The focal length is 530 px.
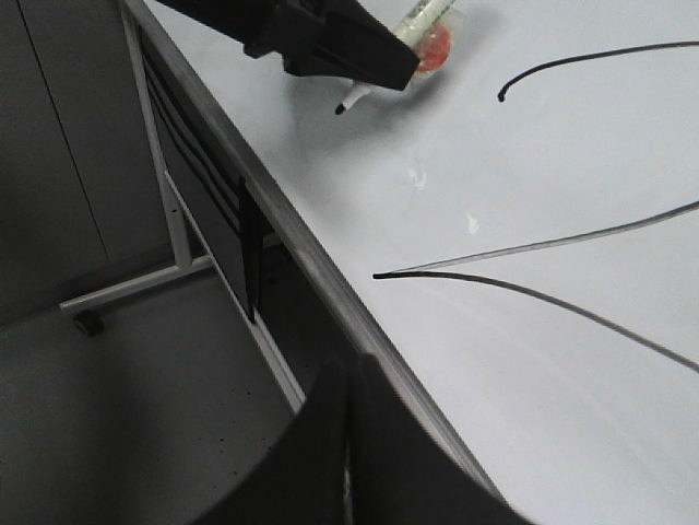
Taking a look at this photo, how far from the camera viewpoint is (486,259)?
1.005 ft

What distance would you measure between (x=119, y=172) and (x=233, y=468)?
0.623 m

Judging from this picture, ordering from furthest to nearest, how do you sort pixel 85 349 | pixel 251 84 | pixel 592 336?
pixel 85 349, pixel 251 84, pixel 592 336

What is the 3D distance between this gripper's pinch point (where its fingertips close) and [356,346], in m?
0.224

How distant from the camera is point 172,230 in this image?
117.6 centimetres

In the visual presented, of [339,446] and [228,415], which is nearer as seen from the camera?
[339,446]

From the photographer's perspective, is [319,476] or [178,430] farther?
[178,430]

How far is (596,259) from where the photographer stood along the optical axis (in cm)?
27.2

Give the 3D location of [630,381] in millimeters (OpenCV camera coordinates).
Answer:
(129, 61, 252)

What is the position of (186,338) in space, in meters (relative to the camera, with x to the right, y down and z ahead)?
(-0.392, 0.204, 1.254)

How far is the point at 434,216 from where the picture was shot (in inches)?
13.07

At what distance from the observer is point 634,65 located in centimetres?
28.1

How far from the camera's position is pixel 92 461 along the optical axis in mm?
1085

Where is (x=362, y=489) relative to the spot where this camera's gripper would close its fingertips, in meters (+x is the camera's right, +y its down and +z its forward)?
(0.000, 0.003, -0.039)

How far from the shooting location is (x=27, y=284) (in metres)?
1.154

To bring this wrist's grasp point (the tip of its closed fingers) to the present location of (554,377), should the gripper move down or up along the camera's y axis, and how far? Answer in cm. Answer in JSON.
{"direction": "down", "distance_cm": 3.2}

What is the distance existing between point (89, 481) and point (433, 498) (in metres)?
1.205

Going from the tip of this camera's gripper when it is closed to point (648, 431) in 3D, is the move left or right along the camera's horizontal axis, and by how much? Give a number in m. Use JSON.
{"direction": "right", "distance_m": 0.132}

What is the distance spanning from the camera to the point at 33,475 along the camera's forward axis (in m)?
1.064

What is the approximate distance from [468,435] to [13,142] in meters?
0.916

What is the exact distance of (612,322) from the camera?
10.31 inches

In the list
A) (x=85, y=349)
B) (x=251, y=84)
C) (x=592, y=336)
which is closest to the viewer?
(x=592, y=336)

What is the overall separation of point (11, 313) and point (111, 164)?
461 millimetres

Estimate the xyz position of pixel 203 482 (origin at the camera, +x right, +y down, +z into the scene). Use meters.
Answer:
(-0.295, 0.454, 1.057)

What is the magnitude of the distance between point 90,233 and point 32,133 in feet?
0.906

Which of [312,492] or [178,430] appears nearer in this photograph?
[312,492]

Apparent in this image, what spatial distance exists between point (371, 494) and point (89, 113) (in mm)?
998
